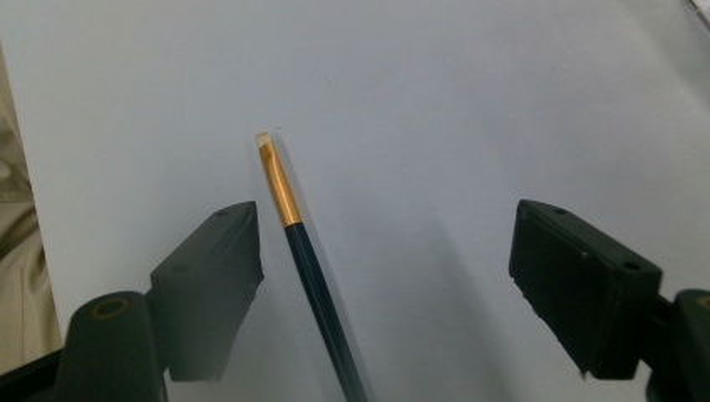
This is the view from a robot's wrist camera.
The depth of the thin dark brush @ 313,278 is 5.3in.
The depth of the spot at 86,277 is 5.6in.
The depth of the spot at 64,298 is 5.5in.
